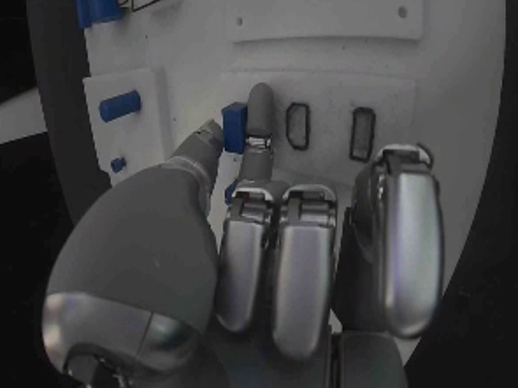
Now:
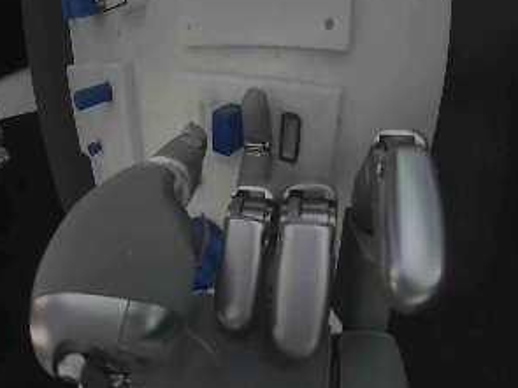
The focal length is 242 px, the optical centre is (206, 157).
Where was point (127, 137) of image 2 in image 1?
[159, 150]
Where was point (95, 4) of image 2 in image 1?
[119, 6]
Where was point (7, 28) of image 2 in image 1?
[12, 51]
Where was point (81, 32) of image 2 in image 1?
[100, 40]
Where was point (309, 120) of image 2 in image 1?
[384, 114]
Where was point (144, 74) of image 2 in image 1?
[180, 79]
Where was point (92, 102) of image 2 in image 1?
[119, 113]
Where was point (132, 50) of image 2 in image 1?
[164, 53]
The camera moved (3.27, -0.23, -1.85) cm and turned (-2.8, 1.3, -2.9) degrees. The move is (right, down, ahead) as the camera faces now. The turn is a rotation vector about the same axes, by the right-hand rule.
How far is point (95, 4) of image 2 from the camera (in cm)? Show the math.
Same point in image 1: (119, 6)
Lens distortion: too large to triangulate
Estimated depth ≈ 21.3 cm
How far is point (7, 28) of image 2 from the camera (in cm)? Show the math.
Same point in image 1: (12, 51)
Lens distortion: too large to triangulate
Estimated depth ≈ 117.1 cm
